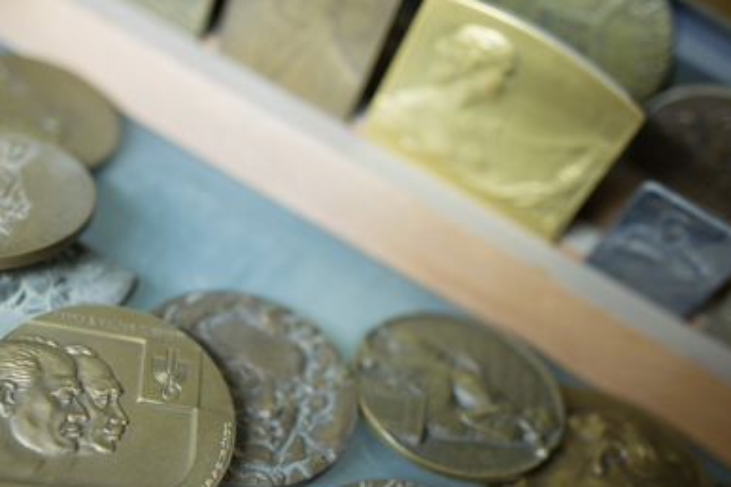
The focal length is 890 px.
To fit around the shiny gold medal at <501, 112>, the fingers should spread 0.07 metres.
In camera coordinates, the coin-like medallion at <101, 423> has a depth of 0.21 metres.
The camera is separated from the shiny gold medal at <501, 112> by 0.27 metres.
